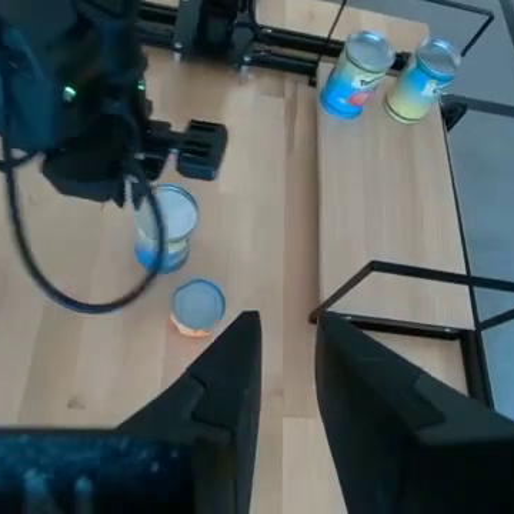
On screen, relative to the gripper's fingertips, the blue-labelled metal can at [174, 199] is higher.
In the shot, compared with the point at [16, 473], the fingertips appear higher.
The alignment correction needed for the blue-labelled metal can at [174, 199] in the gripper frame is 8 centimeters left and 6 centimeters down.
